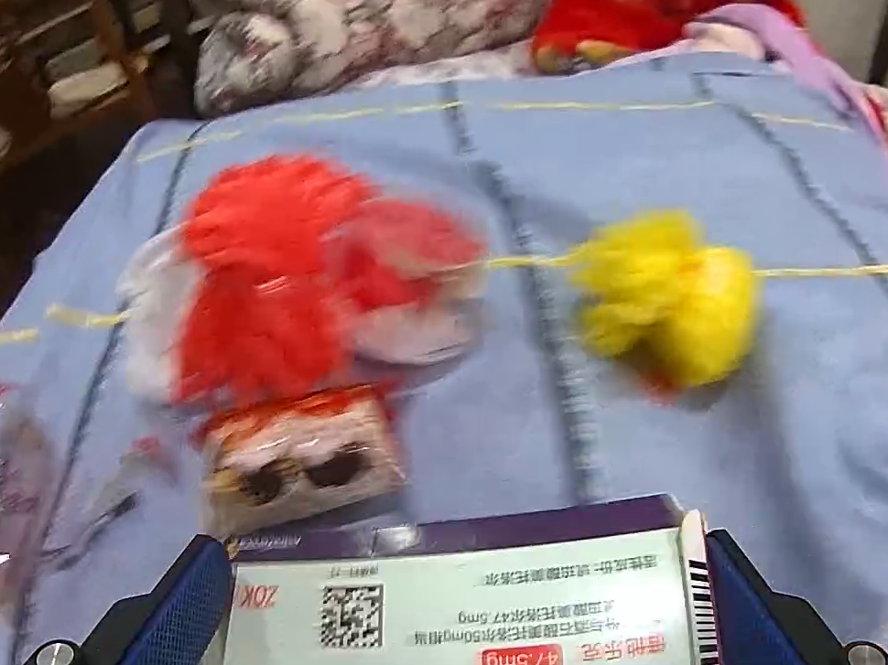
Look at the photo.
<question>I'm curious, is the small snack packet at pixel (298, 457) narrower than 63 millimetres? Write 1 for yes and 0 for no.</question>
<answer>1</answer>
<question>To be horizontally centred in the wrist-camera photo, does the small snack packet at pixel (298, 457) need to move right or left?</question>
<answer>right</answer>
